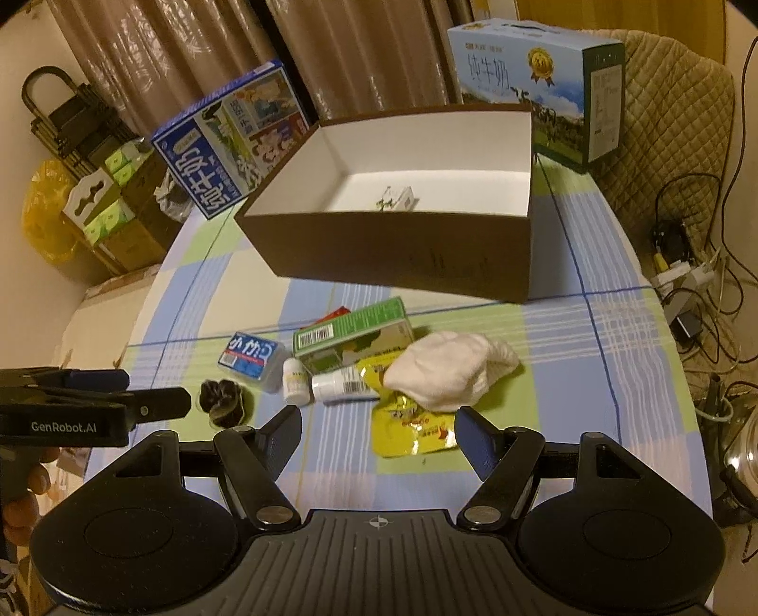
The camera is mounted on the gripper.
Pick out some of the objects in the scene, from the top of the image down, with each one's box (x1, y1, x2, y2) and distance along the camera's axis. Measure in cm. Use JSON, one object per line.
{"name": "blue milk box", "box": [448, 19, 625, 172], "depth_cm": 32.3}
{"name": "blue milk box", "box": [151, 60, 308, 218], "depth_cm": 55.7}
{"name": "brown storage box", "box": [235, 105, 532, 302], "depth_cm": 47.9}
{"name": "brown storage box", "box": [62, 152, 181, 275], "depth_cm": 111.0}
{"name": "green carton", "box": [293, 297, 414, 374], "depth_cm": 33.2}
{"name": "white cloth", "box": [383, 332, 520, 412], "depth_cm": 27.6}
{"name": "blue milk box", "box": [218, 332, 289, 392], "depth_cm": 37.8}
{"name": "yellow plastic packet", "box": [356, 351, 457, 457], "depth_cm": 31.1}
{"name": "small white bottle", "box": [282, 358, 311, 407], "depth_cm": 35.8}
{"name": "small white bottle", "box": [312, 366, 379, 403], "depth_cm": 33.8}
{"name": "dark brown scrunchie", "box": [199, 380, 246, 428], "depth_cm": 35.8}

